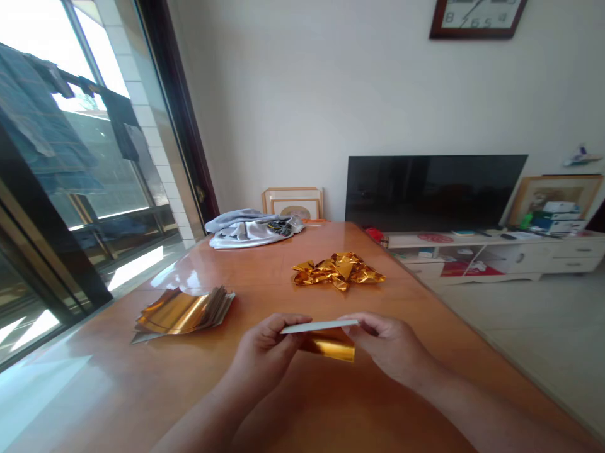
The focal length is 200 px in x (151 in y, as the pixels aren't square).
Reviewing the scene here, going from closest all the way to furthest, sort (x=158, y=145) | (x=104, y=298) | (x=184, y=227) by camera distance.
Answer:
(x=104, y=298) → (x=158, y=145) → (x=184, y=227)

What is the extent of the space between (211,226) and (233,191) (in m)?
0.752

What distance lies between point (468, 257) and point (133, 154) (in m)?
3.526

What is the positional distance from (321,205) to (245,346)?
148.9 cm

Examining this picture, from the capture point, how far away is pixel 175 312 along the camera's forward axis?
407 millimetres

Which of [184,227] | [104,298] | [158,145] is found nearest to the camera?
[104,298]

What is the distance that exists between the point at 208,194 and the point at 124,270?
1869mm

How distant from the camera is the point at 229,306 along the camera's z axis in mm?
470

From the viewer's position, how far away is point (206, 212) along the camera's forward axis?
57.15 inches

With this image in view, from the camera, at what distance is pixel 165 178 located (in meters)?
1.407

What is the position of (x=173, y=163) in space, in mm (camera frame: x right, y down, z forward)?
(-792, -517, 1308)

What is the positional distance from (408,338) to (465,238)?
1.697m

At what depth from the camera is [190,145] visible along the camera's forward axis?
4.139 feet

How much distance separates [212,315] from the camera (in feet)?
1.329

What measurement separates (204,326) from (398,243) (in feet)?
4.496

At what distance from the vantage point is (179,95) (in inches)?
45.77

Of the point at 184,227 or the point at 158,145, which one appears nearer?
the point at 158,145

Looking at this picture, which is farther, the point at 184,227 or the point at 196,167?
the point at 184,227

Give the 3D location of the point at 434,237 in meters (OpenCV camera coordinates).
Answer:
(1.033, 0.114, 1.505)

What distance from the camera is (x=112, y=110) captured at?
6.527 feet

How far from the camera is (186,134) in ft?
4.016

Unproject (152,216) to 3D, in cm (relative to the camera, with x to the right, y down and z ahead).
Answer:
(-226.2, -20.0, 319.8)
